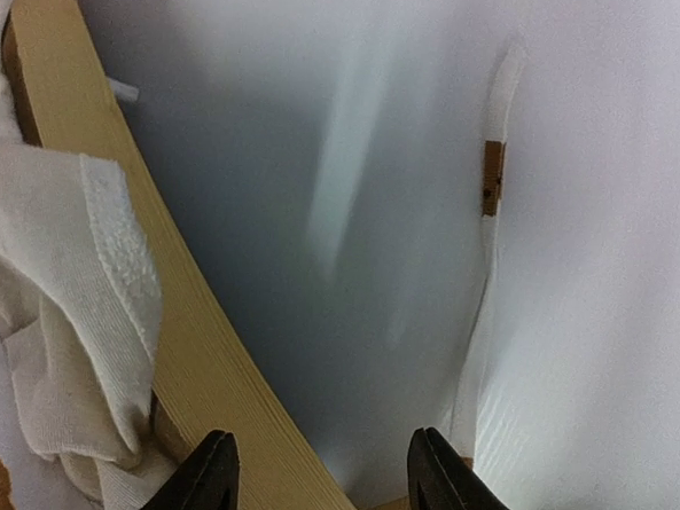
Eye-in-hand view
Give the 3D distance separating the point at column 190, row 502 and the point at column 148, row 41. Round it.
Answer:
9in
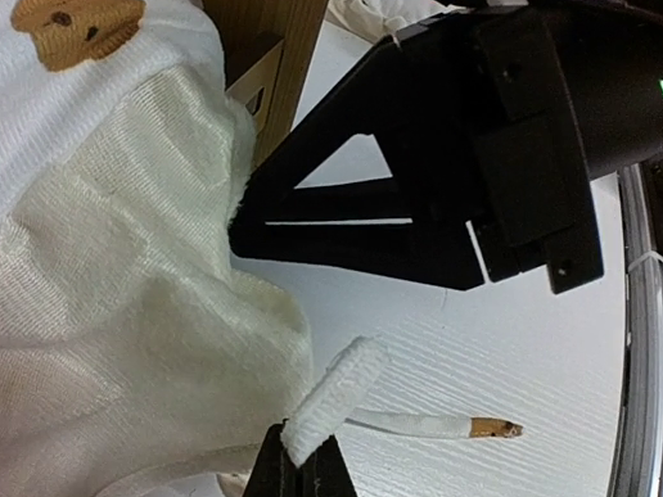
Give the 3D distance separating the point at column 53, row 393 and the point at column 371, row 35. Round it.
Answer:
14in
